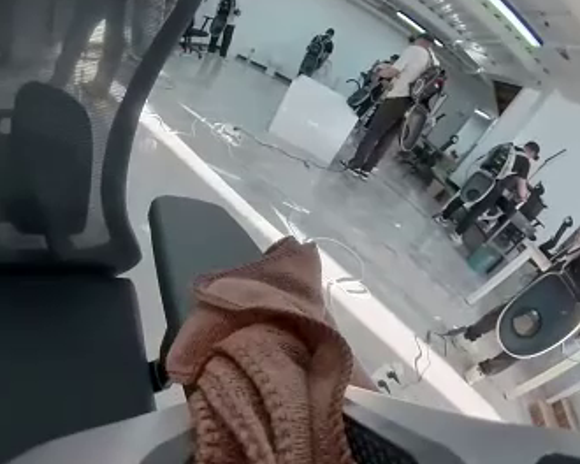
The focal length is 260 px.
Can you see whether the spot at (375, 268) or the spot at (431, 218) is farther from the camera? the spot at (431, 218)
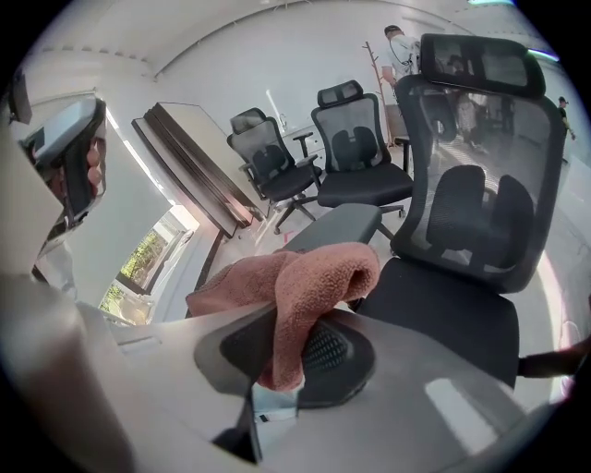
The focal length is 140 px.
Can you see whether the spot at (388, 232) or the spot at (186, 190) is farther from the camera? the spot at (186, 190)
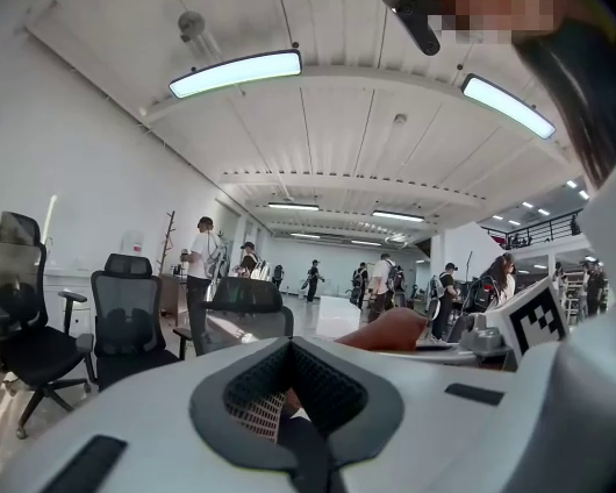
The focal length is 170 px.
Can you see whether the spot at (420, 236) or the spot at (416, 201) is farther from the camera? the spot at (420, 236)
